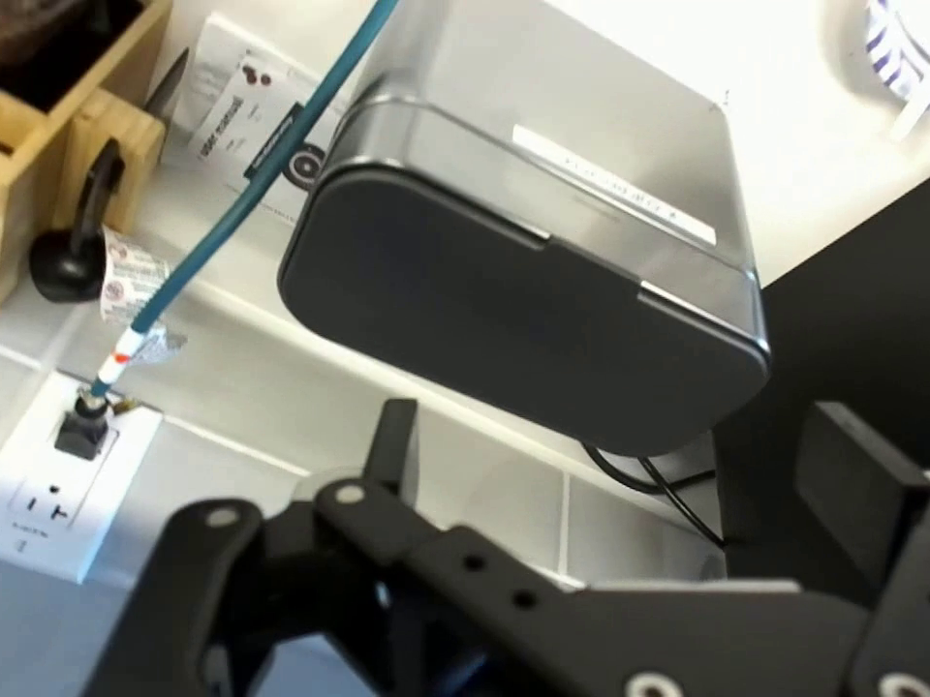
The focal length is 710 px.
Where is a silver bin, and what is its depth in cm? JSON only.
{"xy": [544, 213], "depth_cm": 31.0}
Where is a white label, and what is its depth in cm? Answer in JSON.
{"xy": [615, 184], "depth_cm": 35.3}
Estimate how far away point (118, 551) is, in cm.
40.5
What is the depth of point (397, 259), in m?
0.318
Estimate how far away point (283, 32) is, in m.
0.472
